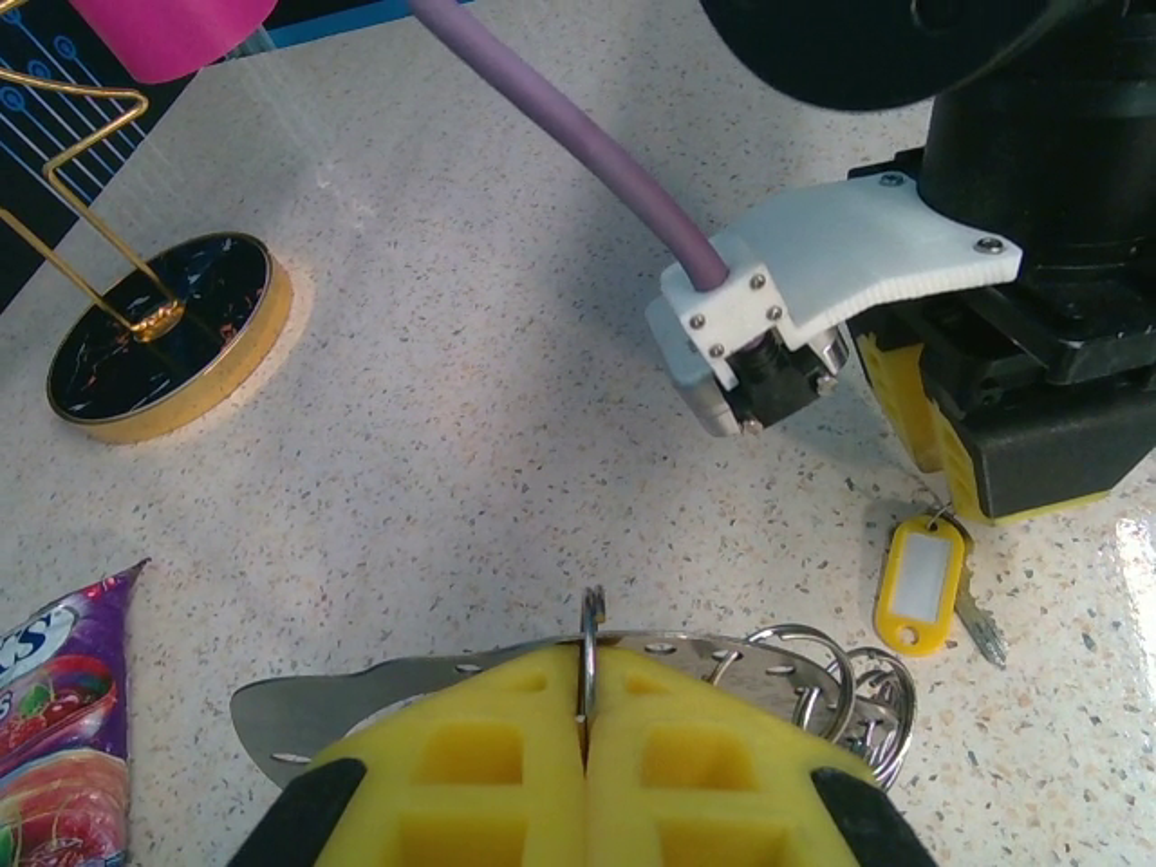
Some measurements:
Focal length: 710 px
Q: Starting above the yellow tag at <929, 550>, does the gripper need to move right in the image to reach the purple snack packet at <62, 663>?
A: No.
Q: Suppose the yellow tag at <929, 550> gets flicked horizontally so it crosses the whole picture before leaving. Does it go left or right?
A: Left.
